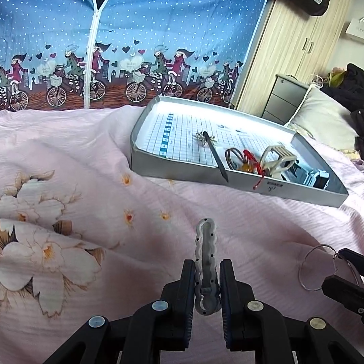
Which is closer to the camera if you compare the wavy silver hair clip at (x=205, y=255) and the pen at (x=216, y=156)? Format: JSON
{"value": "wavy silver hair clip"}
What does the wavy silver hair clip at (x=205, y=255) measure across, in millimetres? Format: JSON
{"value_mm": 11}
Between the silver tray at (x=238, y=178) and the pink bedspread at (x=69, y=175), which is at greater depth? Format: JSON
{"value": "silver tray"}
